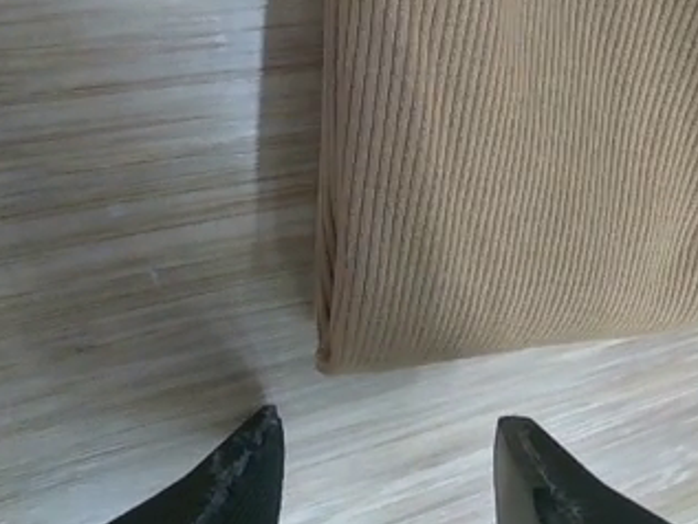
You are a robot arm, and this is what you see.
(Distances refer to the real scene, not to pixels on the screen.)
Pixel [7, 51] lies at a distance from pixel [404, 190] of about 0.054 m.
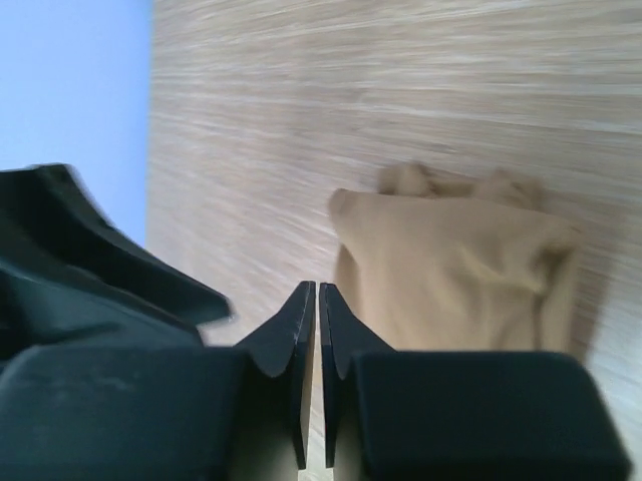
Pixel [509, 86] lies at a distance from pixel [446, 133] of about 0.045 m.
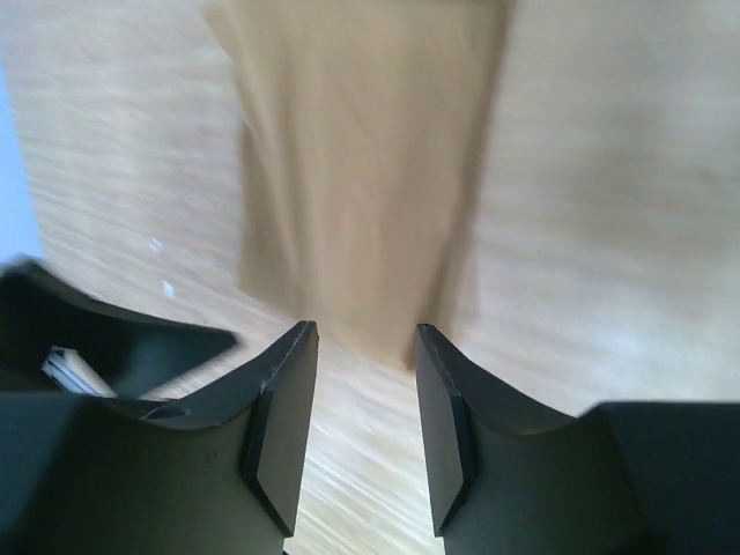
Pixel [458, 268] lies at a distance from pixel [83, 368] of about 0.208 m.
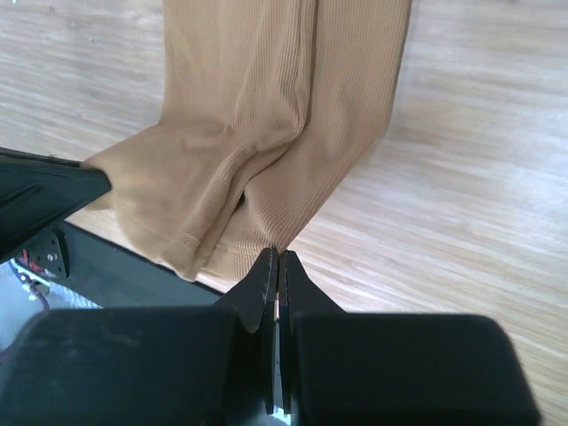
Pixel [493, 291] lies at a distance from pixel [261, 239] of about 0.151 m.
